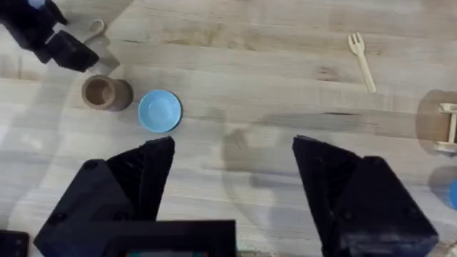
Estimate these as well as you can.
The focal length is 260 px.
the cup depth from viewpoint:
472 mm
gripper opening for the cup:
56 mm
